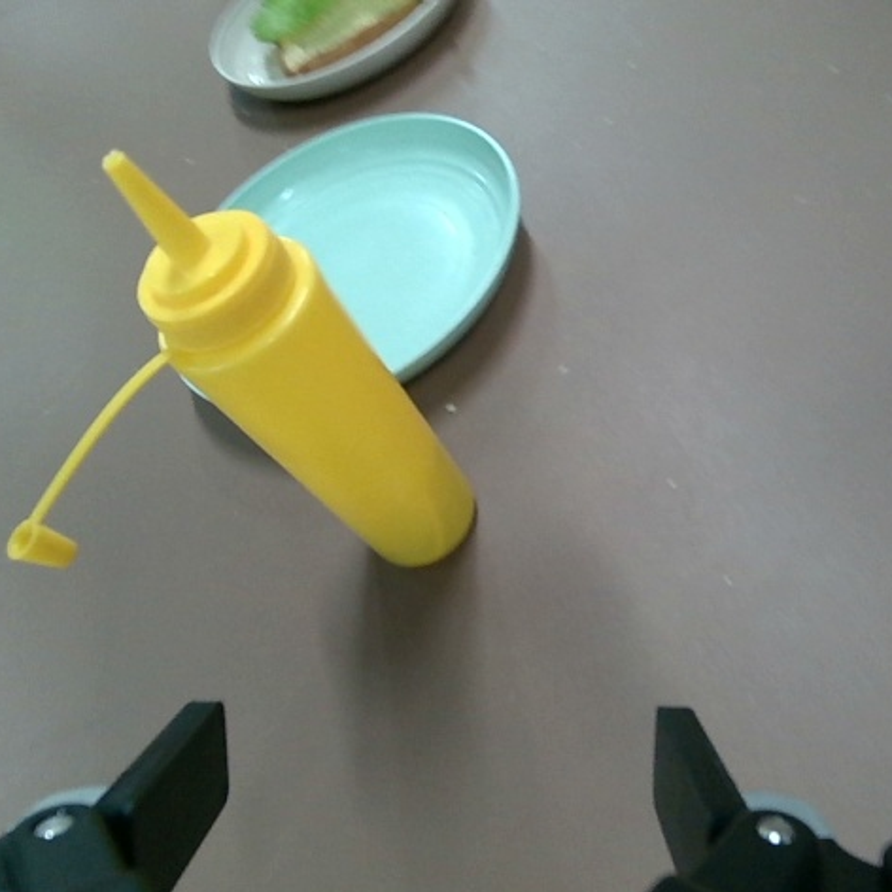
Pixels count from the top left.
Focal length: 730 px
Would the bottle at (240, 307) survive a crop that discards everything to the right of the gripper? Answer: Yes.
To back away from the bottle at (240, 307), should the gripper move toward the right or left side of the image? Answer: Right.
